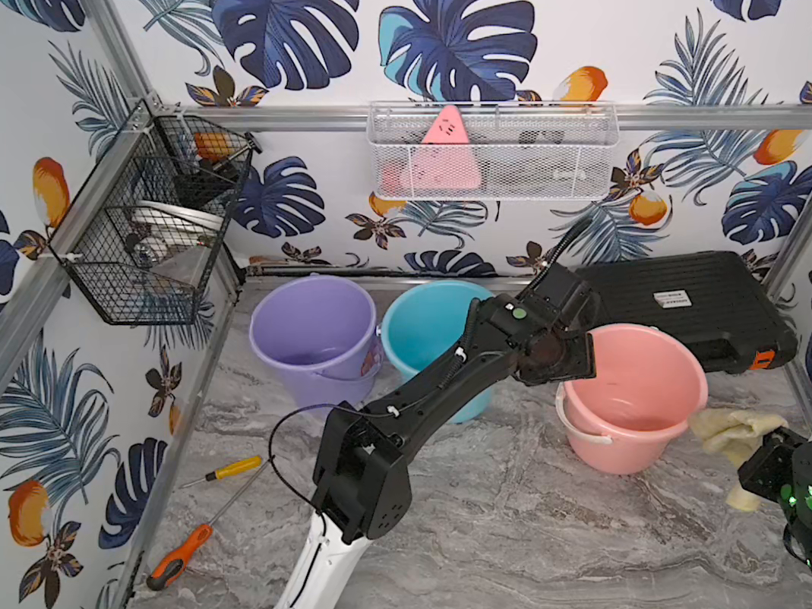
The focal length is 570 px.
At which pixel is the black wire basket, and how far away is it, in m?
(140, 242), 0.853 m
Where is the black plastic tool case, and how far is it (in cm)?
(748, 299), 111.5 cm
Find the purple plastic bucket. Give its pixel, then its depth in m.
(320, 333), 0.940 m
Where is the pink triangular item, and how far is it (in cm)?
(444, 157), 93.7 cm
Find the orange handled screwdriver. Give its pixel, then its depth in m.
(170, 569), 0.836 m
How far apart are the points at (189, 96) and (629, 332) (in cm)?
82.0
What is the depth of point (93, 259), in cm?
76.7
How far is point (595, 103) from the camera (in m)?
0.94
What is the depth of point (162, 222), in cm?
80.7
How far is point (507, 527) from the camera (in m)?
0.90
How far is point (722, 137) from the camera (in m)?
1.00
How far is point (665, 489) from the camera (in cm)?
94.3
